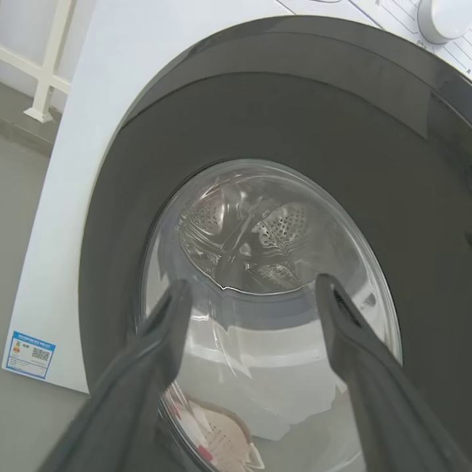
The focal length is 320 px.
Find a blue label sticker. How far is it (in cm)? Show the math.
Location: (31, 351)
Endpoints: (10, 349), (49, 362)
Apparent size = √((49 - 10)² + (362 - 349)²) = 41 px
Actual size ≈ 5.9 cm
Distance from the camera = focal length · actual size / apparent size = 320 · 5.9 / 41 = 46.0 cm
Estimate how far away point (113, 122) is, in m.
0.302
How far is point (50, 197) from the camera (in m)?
0.335
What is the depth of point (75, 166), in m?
0.319
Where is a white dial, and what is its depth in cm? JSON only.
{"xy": [448, 30], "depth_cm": 29.5}
